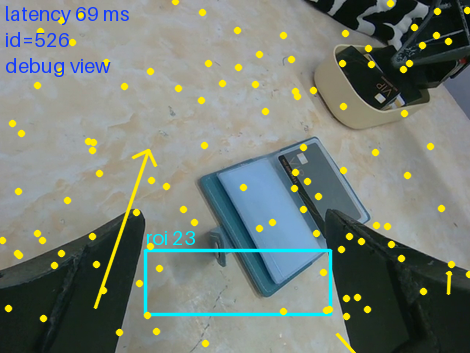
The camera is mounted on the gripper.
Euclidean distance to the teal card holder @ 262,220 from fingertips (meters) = 0.107
